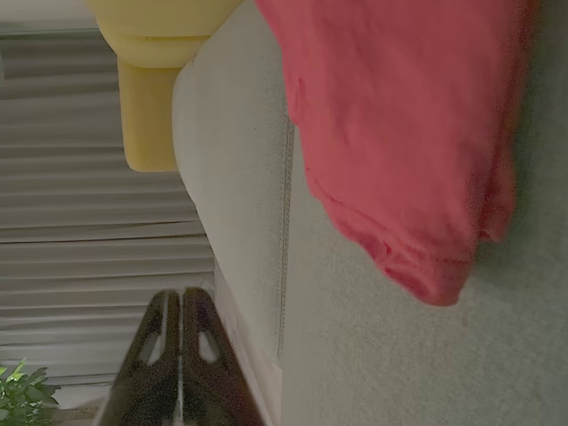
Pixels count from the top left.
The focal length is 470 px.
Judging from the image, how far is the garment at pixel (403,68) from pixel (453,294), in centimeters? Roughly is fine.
Straight line: 8 cm.
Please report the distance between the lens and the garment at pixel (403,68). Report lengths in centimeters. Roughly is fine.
Close to 18 cm.
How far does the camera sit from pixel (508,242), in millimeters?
About 167 mm from the camera.
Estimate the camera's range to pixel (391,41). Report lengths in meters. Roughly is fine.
It's 0.18 m away.
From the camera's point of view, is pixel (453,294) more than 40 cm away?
Nope.
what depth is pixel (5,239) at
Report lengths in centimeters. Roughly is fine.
Looks like 347 cm.
